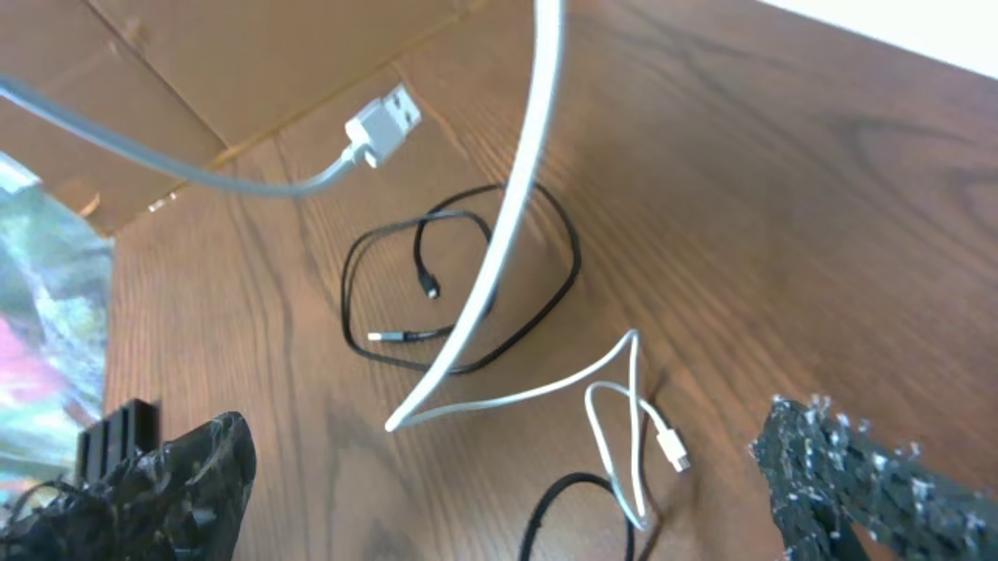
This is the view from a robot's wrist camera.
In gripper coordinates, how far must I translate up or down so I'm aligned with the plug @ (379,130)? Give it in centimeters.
4.9 up

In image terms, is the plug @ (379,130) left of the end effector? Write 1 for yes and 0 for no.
1

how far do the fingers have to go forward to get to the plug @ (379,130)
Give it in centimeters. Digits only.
8.2

